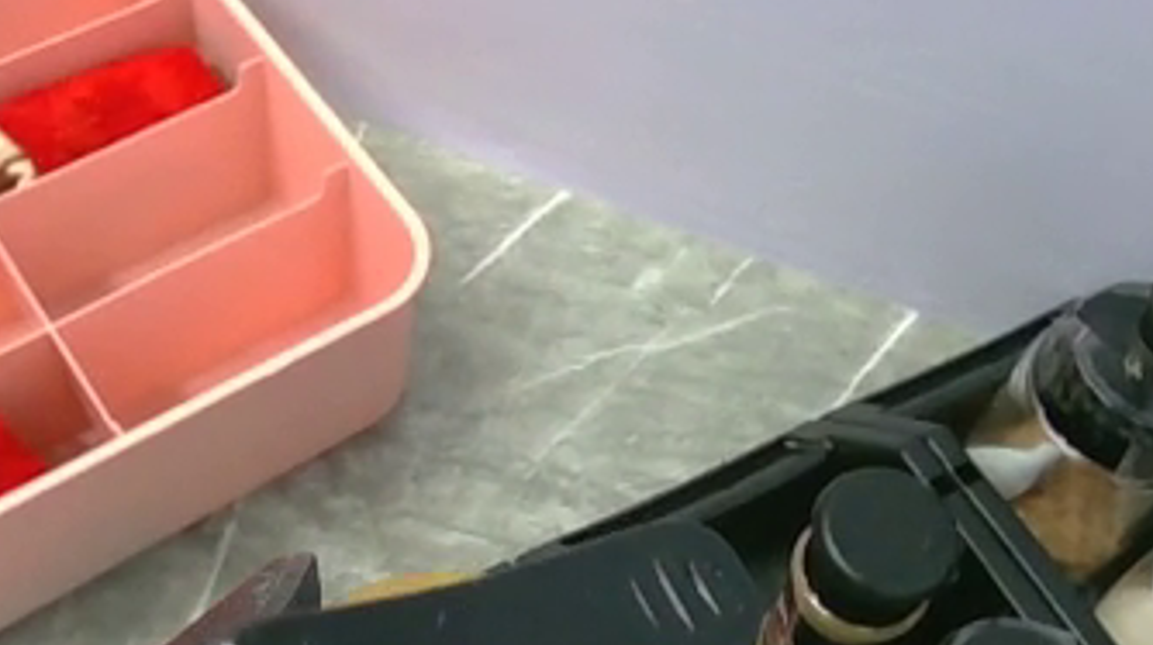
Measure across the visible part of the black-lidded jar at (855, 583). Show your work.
Real size ≈ 3.8 cm
Edges: (795, 556), (923, 614)
Size in pixels = √((923 − 795)² + (614 − 556)²) = 141 px
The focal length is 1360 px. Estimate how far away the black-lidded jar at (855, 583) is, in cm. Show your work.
Depth = focal length × real size ÷ size in pixels = 1360 × 3.8 ÷ 141 = 36.7 cm
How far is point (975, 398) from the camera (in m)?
0.475
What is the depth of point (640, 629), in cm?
8.3
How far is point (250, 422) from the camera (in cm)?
43.7
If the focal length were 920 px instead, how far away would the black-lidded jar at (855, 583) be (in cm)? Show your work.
Depth = focal length × real size ÷ size in pixels = 920 × 3.8 ÷ 141 = 24.8 cm
